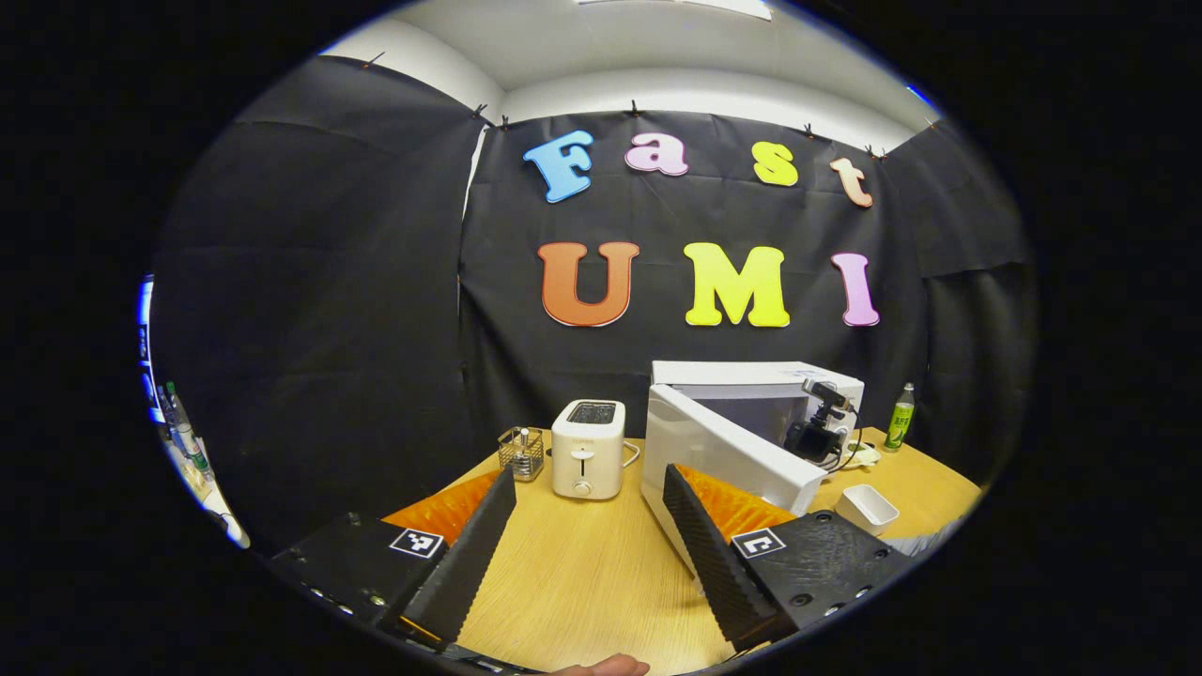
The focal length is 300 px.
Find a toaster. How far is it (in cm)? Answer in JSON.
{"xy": [588, 449], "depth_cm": 44.5}
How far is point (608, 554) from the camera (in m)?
0.311
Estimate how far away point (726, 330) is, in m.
0.850
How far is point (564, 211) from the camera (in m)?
0.928
